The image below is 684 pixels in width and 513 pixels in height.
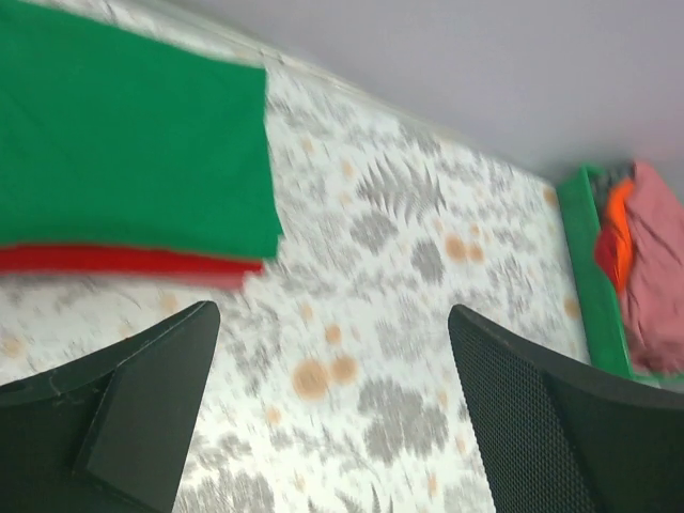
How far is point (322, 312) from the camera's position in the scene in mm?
454

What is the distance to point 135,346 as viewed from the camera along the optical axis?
99 millimetres

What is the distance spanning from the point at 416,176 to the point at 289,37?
247mm

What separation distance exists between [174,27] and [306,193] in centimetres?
23.5

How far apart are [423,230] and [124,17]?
42.4 centimetres

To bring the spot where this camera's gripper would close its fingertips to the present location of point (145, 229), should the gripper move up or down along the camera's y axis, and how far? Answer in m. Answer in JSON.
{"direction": "up", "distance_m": 0.041}

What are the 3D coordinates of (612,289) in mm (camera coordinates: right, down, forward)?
(440, 45, 653)

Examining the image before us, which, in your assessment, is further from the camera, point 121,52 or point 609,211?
point 609,211

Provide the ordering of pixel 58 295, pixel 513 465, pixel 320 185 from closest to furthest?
pixel 513 465 → pixel 58 295 → pixel 320 185

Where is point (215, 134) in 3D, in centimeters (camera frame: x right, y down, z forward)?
(-10.6, -11.3, 37.3)

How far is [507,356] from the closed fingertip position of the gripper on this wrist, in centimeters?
6.7

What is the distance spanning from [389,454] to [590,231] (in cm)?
51.6

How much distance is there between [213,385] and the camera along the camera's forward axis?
37.7 centimetres

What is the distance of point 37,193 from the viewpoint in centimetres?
28.4

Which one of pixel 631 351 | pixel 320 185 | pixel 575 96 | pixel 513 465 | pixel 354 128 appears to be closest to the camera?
pixel 513 465

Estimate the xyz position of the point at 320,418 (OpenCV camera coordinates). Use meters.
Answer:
(-0.014, 0.158, 0.419)

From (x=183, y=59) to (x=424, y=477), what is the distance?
492 millimetres

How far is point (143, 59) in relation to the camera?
35.9 centimetres

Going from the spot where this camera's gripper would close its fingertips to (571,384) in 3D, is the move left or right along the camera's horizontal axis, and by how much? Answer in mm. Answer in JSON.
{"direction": "right", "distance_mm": 45}

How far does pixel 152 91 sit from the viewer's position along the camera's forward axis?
0.354m

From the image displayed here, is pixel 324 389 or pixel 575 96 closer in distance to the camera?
pixel 324 389

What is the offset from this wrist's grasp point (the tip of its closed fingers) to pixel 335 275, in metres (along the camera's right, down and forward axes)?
(0.003, -0.001, 0.326)

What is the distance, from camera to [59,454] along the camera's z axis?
0.066m

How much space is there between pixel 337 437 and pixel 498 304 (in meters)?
0.317

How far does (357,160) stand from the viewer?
0.541 m

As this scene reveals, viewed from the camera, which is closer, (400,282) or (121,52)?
(121,52)

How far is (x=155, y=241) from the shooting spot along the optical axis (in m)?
0.318
